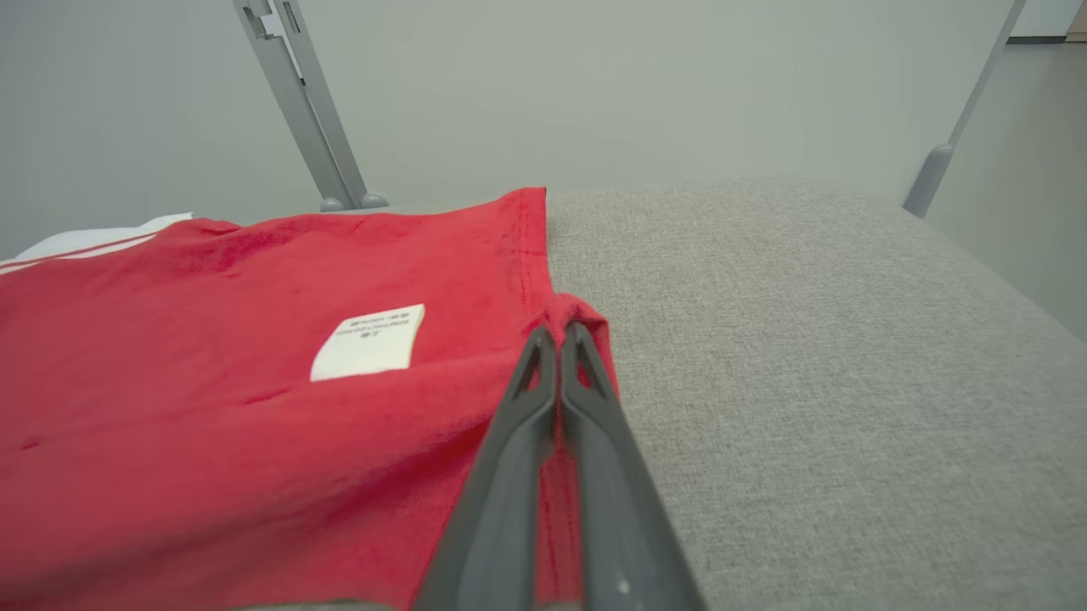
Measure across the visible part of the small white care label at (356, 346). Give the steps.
Actual size: about 4.7 cm
Endpoints: (316, 354), (415, 335)
Size in the image = sqrt((415 - 316)^2 + (354 - 335)^2) = 101 px
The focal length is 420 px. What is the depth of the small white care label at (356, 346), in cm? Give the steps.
Distance from the camera = focal length * actual size / size in the image = 420 * 4.7 / 101 = 19.5 cm
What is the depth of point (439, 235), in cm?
27.6
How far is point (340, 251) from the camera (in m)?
0.274
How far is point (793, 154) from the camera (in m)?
0.657
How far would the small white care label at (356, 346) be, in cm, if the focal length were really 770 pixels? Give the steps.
Distance from the camera = focal length * actual size / size in the image = 770 * 4.7 / 101 = 35.8 cm
